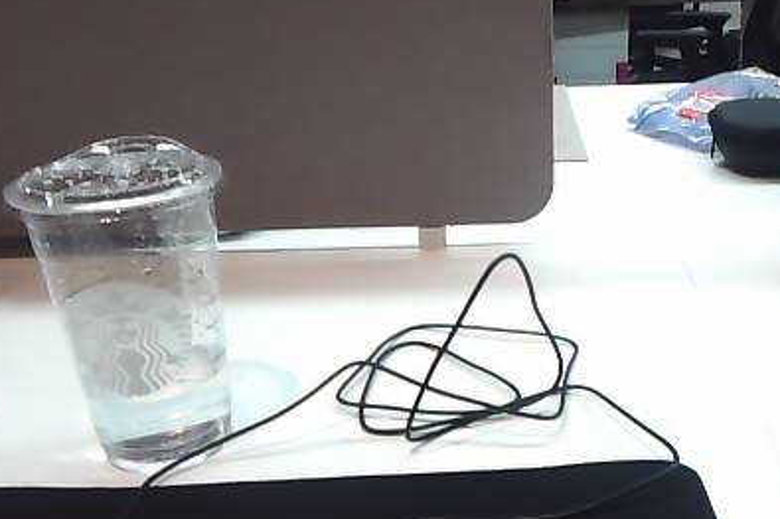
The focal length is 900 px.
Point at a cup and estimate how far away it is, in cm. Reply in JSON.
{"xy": [117, 214], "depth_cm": 39.6}
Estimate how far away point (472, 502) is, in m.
0.413
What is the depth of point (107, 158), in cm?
43.6
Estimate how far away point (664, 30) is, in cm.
310.4
